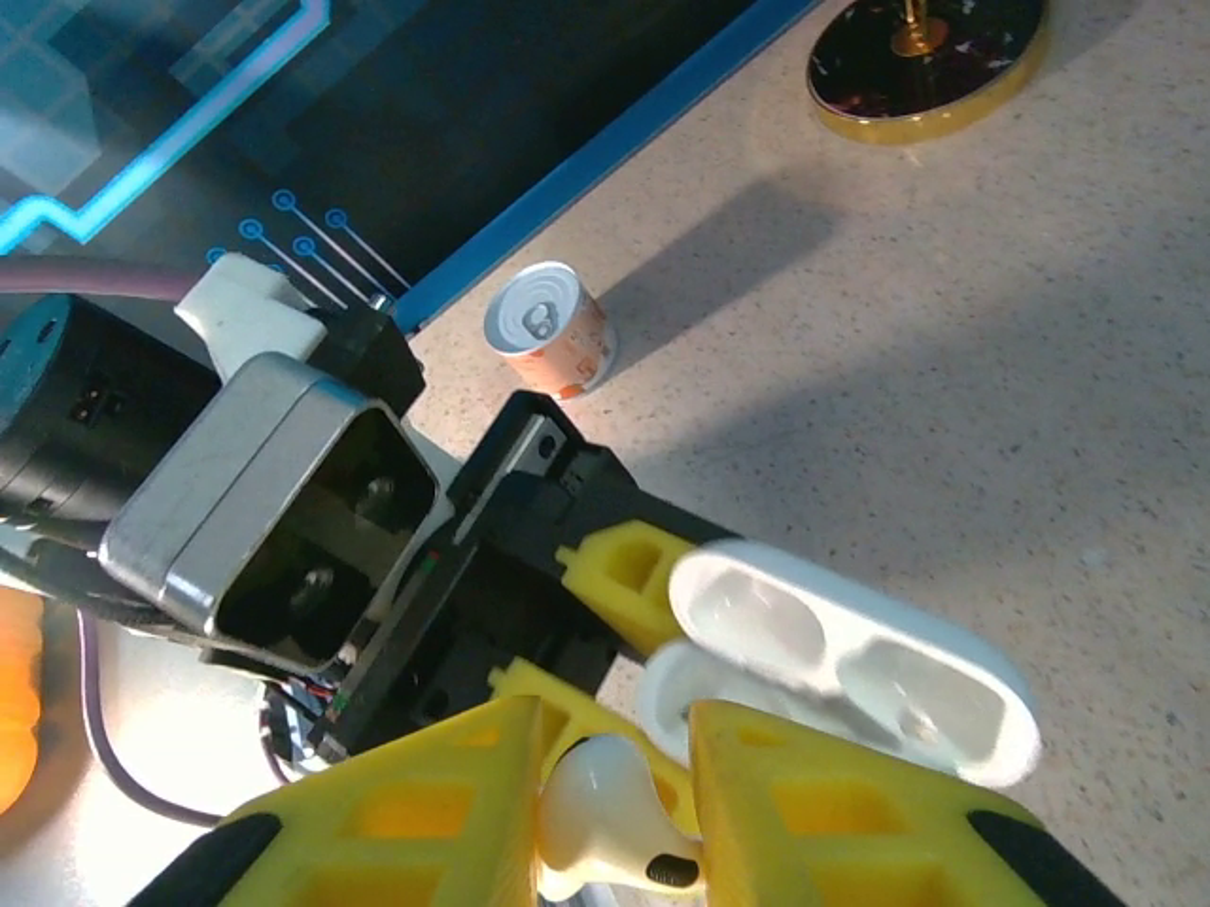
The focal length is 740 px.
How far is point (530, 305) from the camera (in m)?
0.502
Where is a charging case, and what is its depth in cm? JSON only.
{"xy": [791, 641], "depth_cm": 12.3}
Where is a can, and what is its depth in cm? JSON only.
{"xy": [553, 331], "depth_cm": 48.2}
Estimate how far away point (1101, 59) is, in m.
0.454
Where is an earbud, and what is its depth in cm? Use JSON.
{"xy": [607, 830], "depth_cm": 8.1}
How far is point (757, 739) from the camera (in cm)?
7.9
